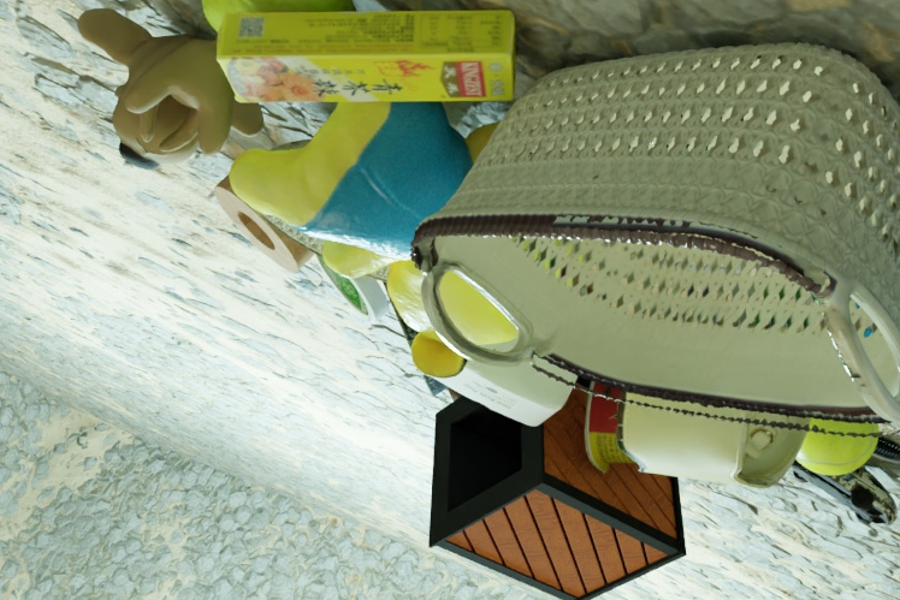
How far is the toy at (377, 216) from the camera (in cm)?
65.8
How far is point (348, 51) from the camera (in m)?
0.548
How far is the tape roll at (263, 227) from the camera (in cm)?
89.5
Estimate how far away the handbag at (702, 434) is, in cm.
77.4
